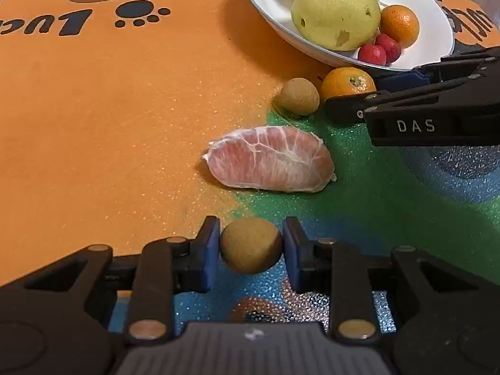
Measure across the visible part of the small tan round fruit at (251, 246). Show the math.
Real size ~ 2.5 cm
Endpoints: (248, 217), (254, 275)
Size in the image = sqrt((254 - 248)**2 + (275 - 217)**2) = 58 px
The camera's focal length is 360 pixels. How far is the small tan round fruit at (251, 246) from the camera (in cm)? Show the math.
Depth = focal length * real size / size in the image = 360 * 2.5 / 58 = 15.5 cm
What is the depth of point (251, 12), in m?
0.328
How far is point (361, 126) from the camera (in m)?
0.259
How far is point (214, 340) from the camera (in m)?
0.055
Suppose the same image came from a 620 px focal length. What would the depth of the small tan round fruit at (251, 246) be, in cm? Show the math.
Depth = focal length * real size / size in the image = 620 * 2.5 / 58 = 26.7 cm
